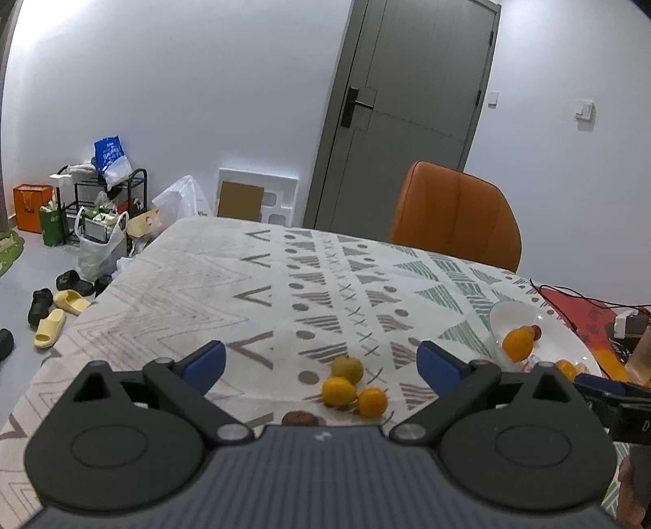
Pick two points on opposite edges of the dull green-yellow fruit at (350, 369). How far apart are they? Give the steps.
Physical size ≈ 2.9 cm
Endpoints: (332, 362), (363, 375)
Size in the image = √((363 - 332)² + (375 - 362)²) = 34 px
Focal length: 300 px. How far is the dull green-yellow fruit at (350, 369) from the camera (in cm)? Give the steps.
Distance from the camera = focal length · physical size / size in the image = 300 · 2.9 / 34 = 25.6 cm
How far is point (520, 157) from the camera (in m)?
1.174
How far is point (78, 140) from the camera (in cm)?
136.0
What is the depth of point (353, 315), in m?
0.341
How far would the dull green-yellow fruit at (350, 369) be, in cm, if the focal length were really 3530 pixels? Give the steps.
Distance from the camera = focal length · physical size / size in the image = 3530 · 2.9 / 34 = 301.1 cm
